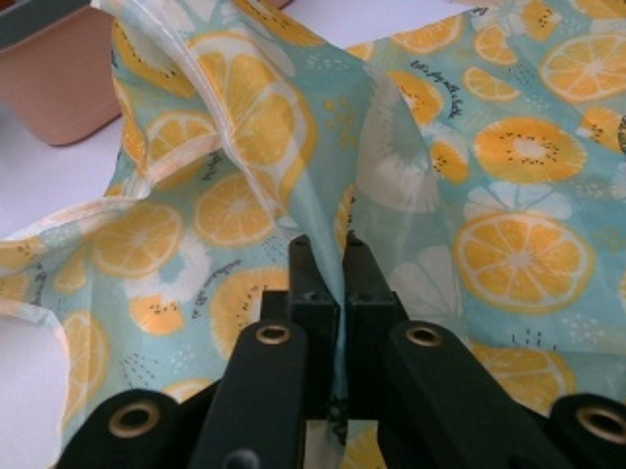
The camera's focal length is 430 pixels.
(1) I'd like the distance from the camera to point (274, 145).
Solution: 9.4 cm
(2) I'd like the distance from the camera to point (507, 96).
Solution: 23.7 cm
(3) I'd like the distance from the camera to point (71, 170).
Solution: 27.1 cm
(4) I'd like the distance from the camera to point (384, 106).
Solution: 15.9 cm
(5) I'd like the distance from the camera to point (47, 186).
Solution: 26.6 cm
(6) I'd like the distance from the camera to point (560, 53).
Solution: 24.5 cm
